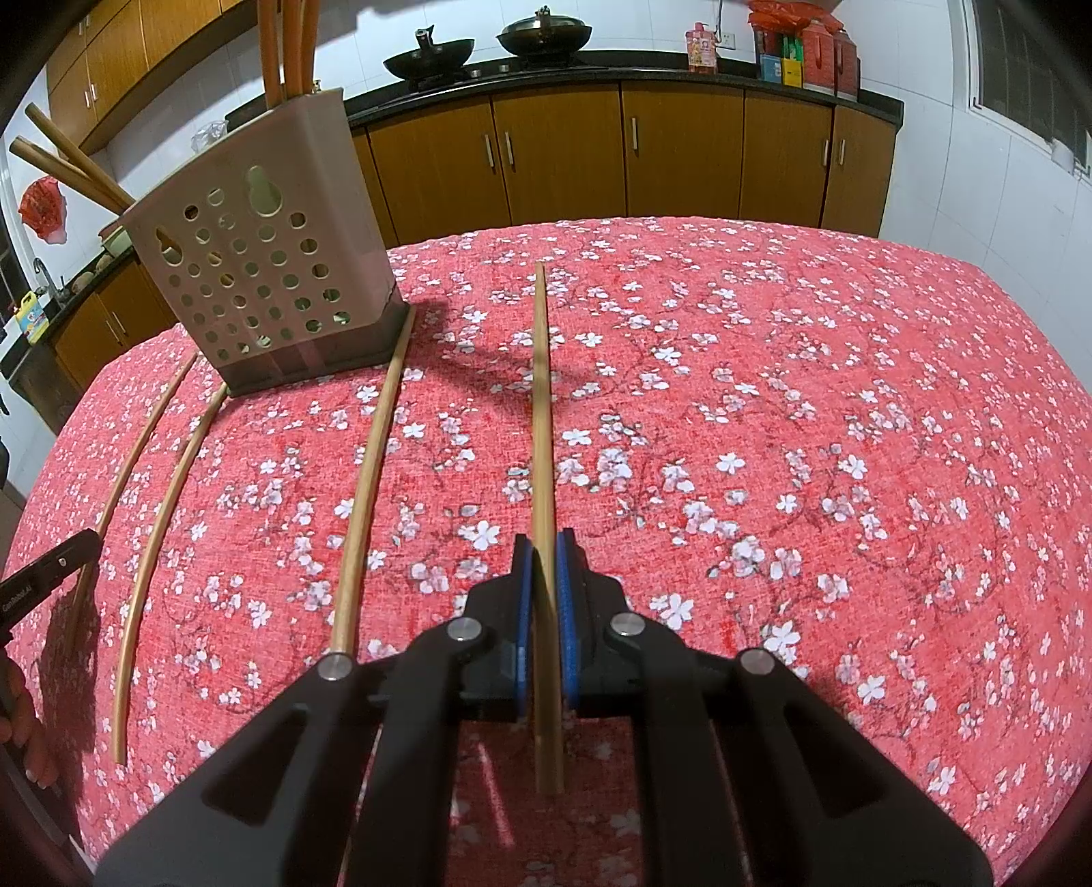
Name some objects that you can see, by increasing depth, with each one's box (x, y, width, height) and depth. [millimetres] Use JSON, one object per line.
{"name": "wooden cabinet", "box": [354, 132, 45, 117], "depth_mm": 925}
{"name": "wooden cabinet", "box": [740, 92, 92, 135], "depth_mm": 961}
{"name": "wooden cabinet", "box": [622, 83, 122, 135], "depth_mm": 996}
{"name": "wooden cabinet", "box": [492, 83, 134, 141], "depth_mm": 1014}
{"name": "wooden cabinet", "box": [368, 98, 143, 146], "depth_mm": 1039}

